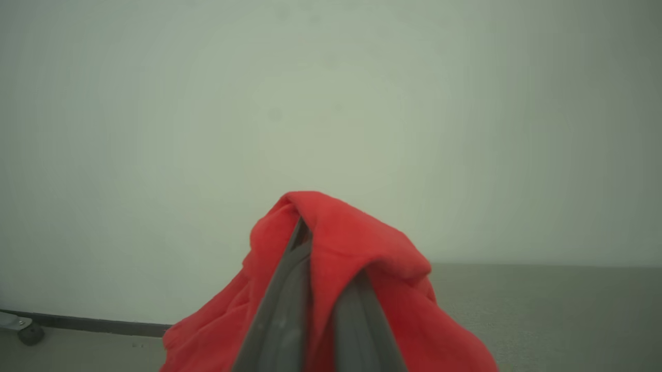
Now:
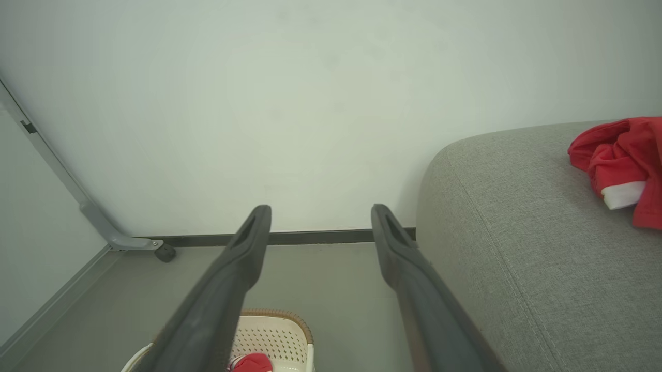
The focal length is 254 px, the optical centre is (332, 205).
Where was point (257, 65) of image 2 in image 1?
[171, 180]
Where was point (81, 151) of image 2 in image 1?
out of view
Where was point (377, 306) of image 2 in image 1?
out of view
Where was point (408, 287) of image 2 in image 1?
on the gripper
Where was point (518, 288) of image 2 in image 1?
out of view
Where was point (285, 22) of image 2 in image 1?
[200, 155]
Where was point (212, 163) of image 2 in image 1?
[107, 250]
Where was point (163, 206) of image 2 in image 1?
[42, 283]
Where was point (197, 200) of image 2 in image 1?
[82, 282]
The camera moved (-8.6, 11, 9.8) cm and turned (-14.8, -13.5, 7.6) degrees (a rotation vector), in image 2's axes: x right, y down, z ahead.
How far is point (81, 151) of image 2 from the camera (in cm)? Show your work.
In image 1: out of view, so can't triangulate
Estimated depth ≈ 67.7 cm
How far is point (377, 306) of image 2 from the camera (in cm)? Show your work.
In image 1: out of view, so can't triangulate
Estimated depth ≈ 57.4 cm
